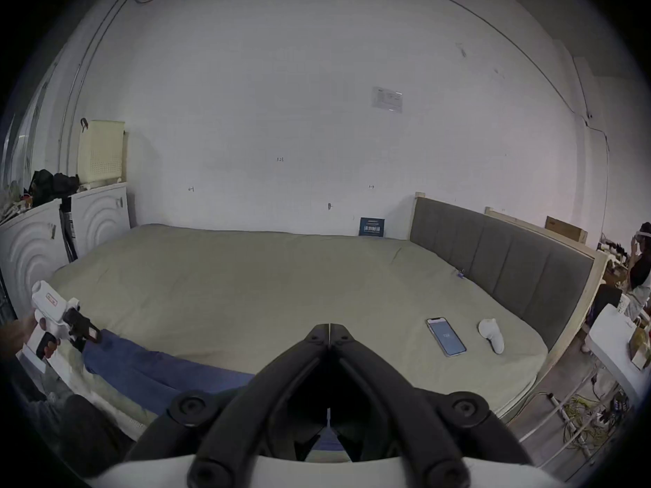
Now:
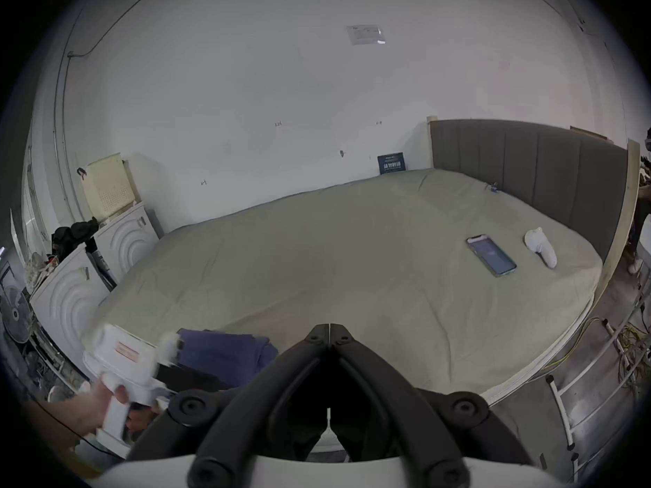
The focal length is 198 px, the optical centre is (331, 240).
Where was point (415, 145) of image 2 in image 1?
[398, 215]
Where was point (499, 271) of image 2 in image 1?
[450, 352]
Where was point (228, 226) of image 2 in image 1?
[203, 243]
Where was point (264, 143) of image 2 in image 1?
[261, 173]
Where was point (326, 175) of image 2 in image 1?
[309, 222]
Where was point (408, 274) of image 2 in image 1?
[371, 342]
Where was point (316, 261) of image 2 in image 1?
[288, 311]
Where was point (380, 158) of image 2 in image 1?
[362, 220]
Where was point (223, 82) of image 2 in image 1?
[245, 99]
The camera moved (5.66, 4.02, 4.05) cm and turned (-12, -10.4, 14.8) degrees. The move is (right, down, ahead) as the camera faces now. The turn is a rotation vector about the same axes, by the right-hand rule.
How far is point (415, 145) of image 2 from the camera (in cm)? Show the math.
In image 1: (398, 215)
Lens distortion: too large to triangulate
Estimated depth ≈ 115.0 cm
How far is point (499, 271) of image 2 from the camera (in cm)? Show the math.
In image 1: (450, 352)
Lens distortion: too large to triangulate
Estimated depth ≈ 32.6 cm
